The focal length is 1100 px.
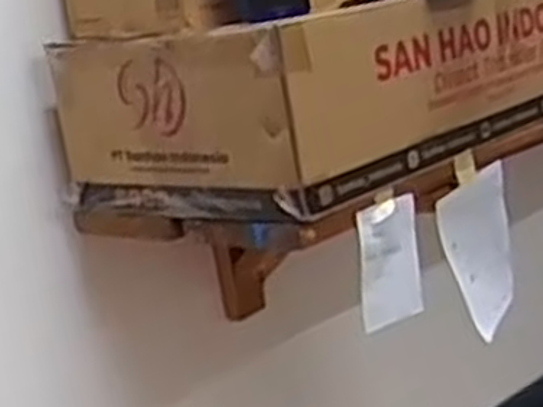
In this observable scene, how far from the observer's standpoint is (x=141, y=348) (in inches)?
52.95

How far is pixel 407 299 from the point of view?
0.951m

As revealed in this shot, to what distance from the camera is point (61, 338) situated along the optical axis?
109.6 centimetres

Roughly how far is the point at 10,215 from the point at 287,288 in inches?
12.95

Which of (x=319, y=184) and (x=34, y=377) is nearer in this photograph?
(x=319, y=184)

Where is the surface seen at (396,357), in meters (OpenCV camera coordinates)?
(0.135, 0.167, 1.186)

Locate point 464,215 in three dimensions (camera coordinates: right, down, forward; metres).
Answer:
(0.186, 0.011, 1.049)

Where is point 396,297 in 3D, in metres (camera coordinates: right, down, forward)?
(0.107, 0.081, 0.939)

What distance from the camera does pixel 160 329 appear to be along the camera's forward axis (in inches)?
52.39

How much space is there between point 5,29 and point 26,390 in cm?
34.7

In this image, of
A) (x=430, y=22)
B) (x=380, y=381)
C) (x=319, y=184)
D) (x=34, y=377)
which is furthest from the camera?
(x=380, y=381)

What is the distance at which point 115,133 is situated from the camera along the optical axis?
3.175ft

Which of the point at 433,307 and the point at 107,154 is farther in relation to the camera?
the point at 433,307

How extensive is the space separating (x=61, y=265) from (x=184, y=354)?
0.277 meters

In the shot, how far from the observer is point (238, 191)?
2.914 feet

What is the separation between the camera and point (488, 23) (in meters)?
1.012

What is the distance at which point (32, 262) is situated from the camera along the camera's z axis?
3.559ft

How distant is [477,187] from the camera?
1.030 metres

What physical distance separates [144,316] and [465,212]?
46.4cm

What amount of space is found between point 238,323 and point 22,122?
36.4 centimetres

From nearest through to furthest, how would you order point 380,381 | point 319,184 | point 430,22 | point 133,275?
point 319,184
point 430,22
point 380,381
point 133,275

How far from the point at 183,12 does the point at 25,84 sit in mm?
221

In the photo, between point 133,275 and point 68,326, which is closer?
point 68,326
